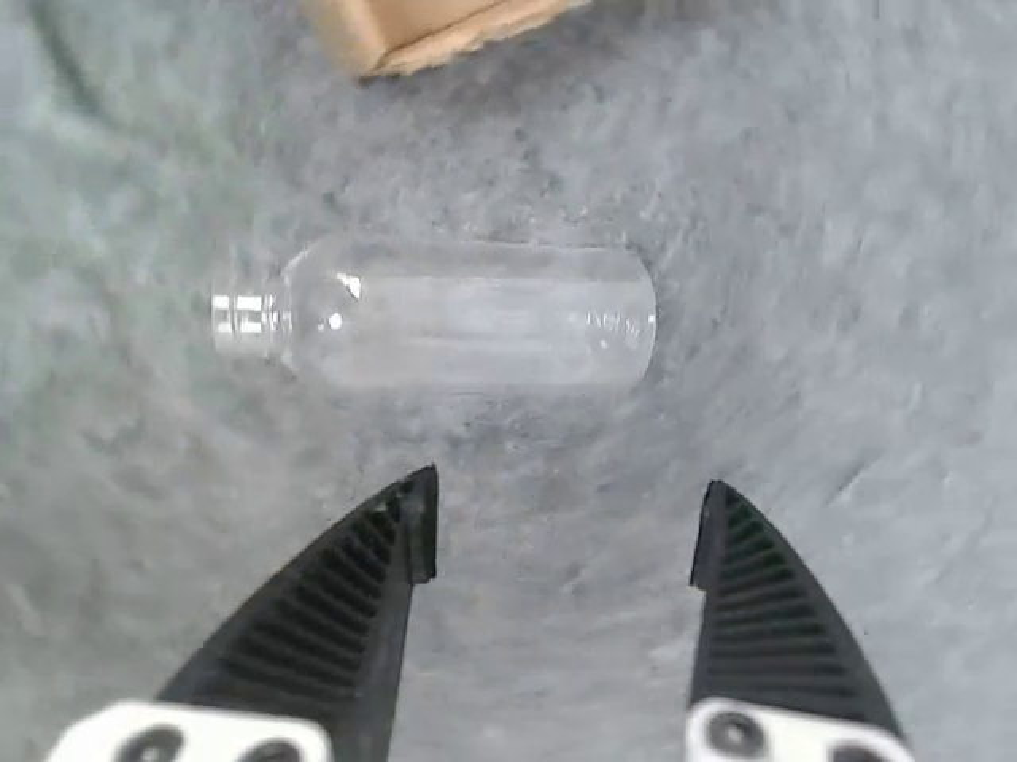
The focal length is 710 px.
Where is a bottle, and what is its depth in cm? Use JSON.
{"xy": [378, 313], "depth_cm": 21.7}
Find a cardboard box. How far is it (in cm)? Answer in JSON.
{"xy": [375, 38], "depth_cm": 15.3}
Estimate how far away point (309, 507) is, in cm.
22.5
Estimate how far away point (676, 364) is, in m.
0.269
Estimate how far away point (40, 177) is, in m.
0.179
